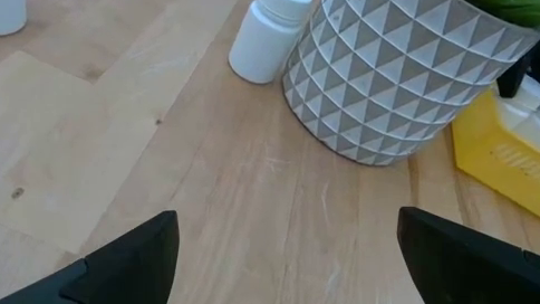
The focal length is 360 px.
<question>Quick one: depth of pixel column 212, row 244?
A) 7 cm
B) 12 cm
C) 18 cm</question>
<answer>C</answer>
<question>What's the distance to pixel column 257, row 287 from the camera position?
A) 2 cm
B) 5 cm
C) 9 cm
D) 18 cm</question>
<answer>D</answer>
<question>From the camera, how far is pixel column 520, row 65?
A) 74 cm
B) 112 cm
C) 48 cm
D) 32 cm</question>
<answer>D</answer>
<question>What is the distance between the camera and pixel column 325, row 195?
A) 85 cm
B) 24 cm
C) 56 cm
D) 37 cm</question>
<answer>B</answer>
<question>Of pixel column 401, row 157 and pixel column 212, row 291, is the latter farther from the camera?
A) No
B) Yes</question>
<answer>A</answer>
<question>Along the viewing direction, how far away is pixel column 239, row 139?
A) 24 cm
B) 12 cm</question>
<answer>A</answer>
